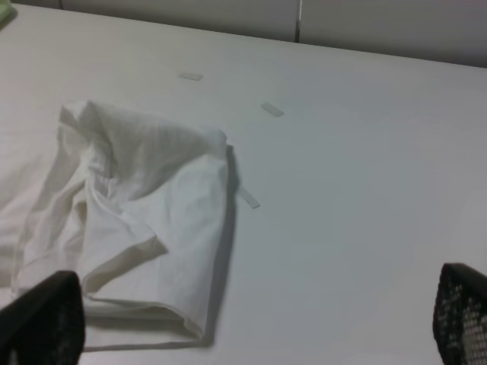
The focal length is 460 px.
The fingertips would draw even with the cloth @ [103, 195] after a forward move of 309 mm.
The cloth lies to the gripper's left.
